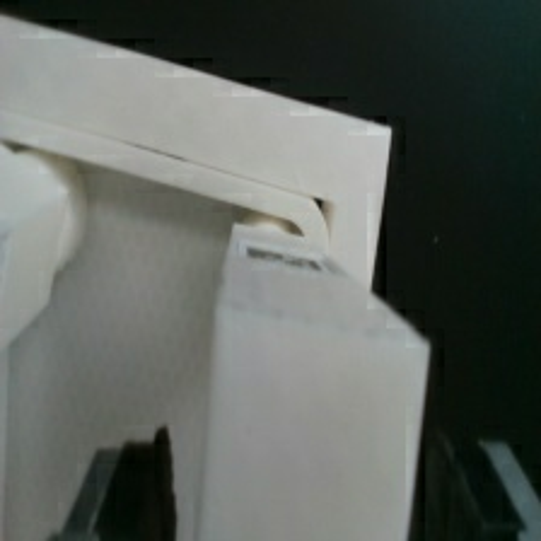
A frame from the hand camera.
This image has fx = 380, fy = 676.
Kindly provide the distance between the surface at (x=503, y=365) and the surface at (x=102, y=80). Round it.
About 8 inches.
ok so the surface at (x=136, y=409) and the surface at (x=102, y=80), which one is further away from the camera in this shot
The surface at (x=136, y=409).
Is the surface at (x=105, y=27) in excess of 16 inches from the lens?
No.
